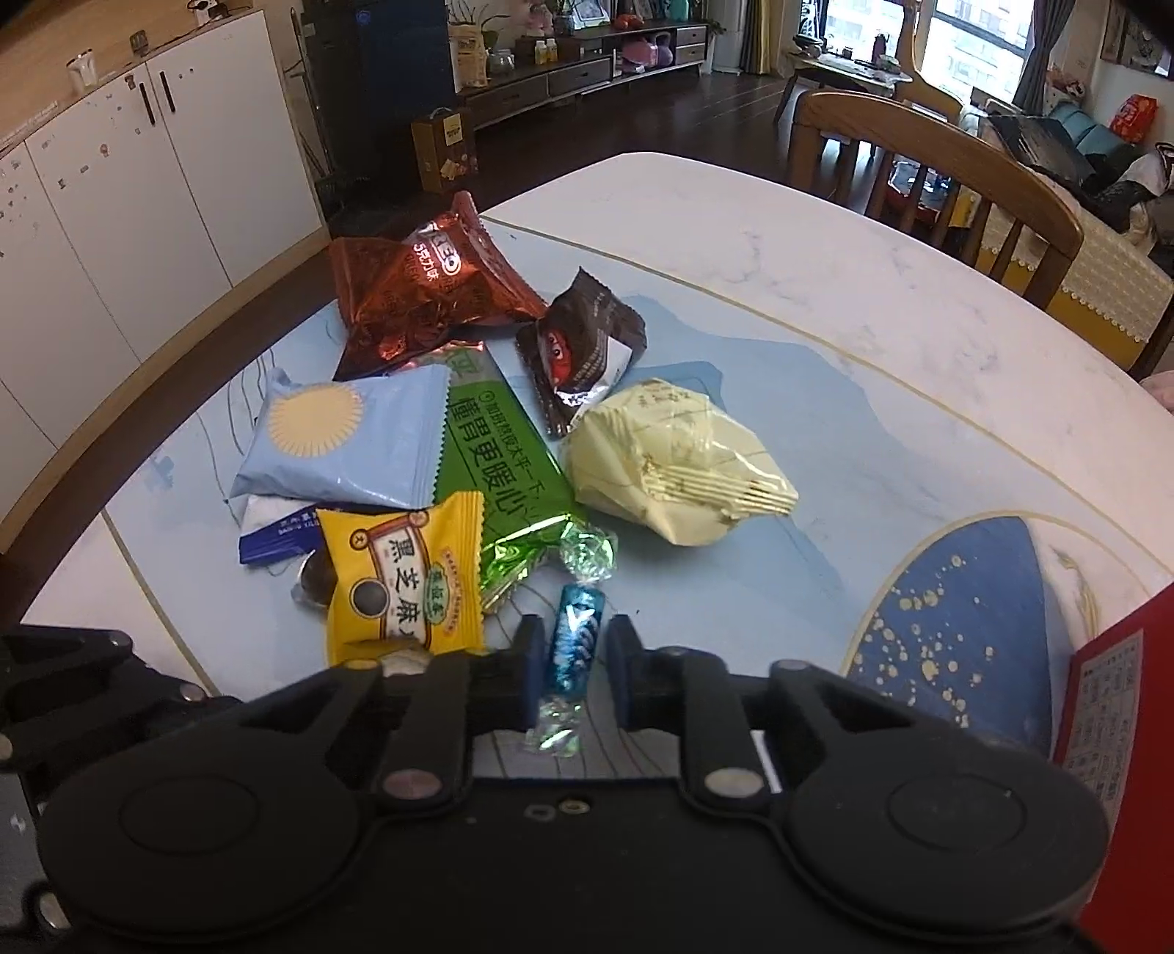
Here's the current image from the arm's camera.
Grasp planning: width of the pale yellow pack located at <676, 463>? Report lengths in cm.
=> 4.1 centimetres
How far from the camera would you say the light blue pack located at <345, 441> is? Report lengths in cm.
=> 17.9 centimetres
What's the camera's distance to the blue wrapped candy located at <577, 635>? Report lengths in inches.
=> 5.3 inches
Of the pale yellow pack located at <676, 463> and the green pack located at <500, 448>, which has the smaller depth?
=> the pale yellow pack
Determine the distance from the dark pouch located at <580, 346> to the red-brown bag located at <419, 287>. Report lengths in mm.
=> 77 millimetres
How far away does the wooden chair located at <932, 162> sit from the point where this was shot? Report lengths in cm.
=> 52.8 centimetres
